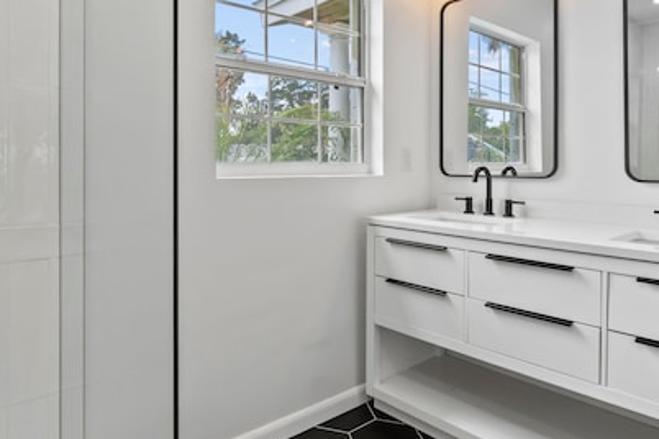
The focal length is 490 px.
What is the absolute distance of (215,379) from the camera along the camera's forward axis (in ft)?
6.20

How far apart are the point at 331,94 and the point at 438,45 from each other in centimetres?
73

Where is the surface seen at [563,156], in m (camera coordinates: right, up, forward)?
(1.05, 0.29, 2.16)

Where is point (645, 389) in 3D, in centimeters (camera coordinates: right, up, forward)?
(93, -49, 147)

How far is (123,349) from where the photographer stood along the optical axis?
110 centimetres

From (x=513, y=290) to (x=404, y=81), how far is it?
125 cm

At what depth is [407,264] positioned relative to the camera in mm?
2113

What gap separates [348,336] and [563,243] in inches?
43.4

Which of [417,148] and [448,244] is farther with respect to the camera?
[417,148]

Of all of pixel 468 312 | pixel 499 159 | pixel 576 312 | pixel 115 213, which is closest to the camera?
pixel 115 213

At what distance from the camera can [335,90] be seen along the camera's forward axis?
2336 millimetres

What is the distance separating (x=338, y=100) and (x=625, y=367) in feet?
5.19

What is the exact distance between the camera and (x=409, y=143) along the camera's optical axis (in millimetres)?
2551

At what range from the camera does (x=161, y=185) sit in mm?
949

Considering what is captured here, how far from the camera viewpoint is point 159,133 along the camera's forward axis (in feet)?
3.11

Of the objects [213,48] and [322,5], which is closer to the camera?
[213,48]

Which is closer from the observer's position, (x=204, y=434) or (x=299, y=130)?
(x=204, y=434)

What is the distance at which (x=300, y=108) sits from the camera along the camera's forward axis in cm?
220

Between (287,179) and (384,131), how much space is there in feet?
2.15

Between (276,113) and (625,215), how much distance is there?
4.95 ft

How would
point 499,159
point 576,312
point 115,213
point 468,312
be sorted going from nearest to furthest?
point 115,213 < point 576,312 < point 468,312 < point 499,159

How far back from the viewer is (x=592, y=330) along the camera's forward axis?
157 cm

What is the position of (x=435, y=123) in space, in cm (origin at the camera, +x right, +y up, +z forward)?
(58, 53, 264)
